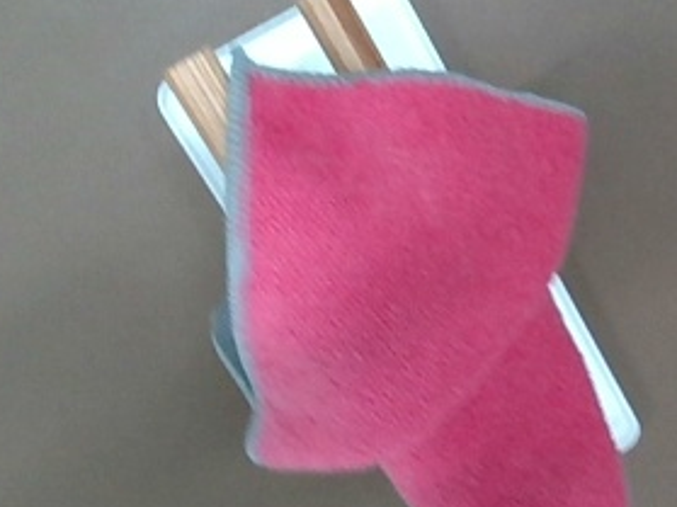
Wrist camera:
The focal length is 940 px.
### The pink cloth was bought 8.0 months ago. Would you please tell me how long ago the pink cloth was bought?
The pink cloth was bought 8.0 months ago.

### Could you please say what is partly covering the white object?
A pink cloth with a grey edge is lying over part of it.

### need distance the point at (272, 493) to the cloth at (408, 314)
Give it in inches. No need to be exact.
Roughly 8 inches

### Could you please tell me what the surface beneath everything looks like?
A plain brownish-grey surface

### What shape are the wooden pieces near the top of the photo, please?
Long, straight strips

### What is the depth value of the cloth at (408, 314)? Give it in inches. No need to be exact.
Roughly 10 inches

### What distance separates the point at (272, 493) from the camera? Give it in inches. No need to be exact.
Roughly 17 inches

